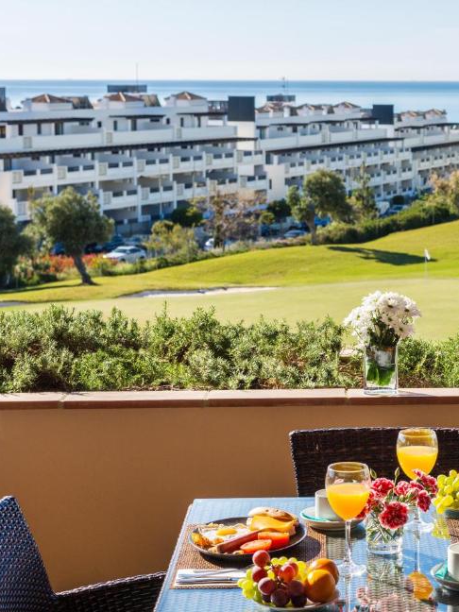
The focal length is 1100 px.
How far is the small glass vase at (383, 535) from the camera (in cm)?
227.0
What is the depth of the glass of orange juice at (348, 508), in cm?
229.1
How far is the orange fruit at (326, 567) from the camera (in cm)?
214.8
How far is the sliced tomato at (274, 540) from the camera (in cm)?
249.2
